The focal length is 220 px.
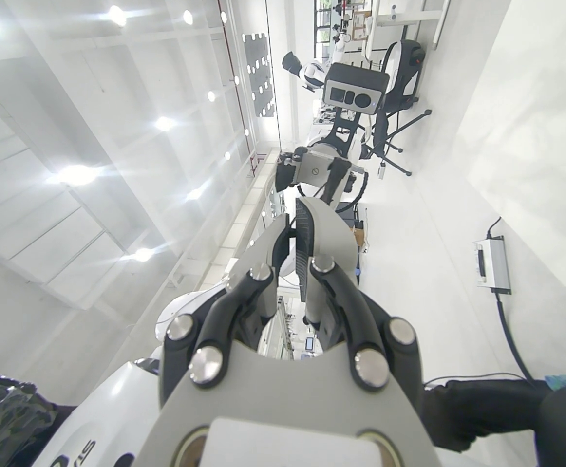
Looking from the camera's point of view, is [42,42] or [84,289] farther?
[84,289]

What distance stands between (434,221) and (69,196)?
436.8 centimetres

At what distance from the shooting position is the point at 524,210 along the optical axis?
249 mm

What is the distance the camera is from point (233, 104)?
17.940ft

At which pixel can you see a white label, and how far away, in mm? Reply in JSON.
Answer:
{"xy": [291, 453], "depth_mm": 49}

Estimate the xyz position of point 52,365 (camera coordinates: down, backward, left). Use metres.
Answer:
(1.741, -3.214, 3.075)

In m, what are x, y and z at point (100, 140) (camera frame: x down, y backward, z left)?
(-1.360, -3.132, 2.647)

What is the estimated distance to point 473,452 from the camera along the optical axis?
4.161ft

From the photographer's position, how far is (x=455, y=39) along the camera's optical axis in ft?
4.883

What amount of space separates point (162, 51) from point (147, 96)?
914mm

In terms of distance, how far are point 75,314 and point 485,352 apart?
461.2 cm

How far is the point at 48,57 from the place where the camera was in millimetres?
2506

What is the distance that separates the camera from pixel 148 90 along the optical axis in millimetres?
3554

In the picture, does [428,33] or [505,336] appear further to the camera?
[428,33]

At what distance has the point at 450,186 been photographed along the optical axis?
1.539 meters

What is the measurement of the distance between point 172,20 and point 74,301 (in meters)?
4.971

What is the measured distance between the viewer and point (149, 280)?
4.281 meters

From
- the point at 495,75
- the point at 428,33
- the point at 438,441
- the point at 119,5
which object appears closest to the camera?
the point at 495,75
